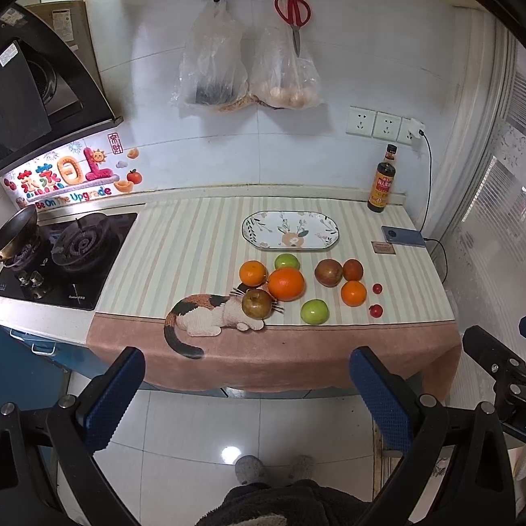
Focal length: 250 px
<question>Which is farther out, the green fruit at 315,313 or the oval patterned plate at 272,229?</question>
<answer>The oval patterned plate.</answer>
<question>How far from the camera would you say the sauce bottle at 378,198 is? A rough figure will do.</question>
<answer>72 cm.</answer>
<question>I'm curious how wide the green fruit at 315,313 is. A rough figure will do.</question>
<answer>6 cm.</answer>
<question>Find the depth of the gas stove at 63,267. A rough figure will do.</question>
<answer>68 cm.</answer>
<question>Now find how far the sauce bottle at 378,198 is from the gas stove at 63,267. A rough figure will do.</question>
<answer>108 cm.</answer>
